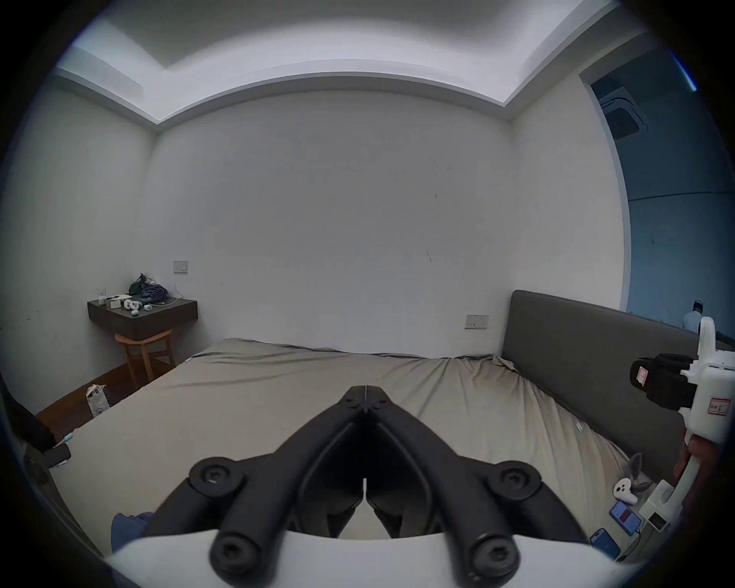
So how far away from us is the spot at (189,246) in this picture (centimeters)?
124.2 cm
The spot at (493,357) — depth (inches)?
51.8 in
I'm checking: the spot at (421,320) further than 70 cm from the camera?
yes
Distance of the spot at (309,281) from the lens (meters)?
1.298 m
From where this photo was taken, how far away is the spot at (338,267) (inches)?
50.7 in
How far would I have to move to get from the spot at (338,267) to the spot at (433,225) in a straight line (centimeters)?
64.2 cm
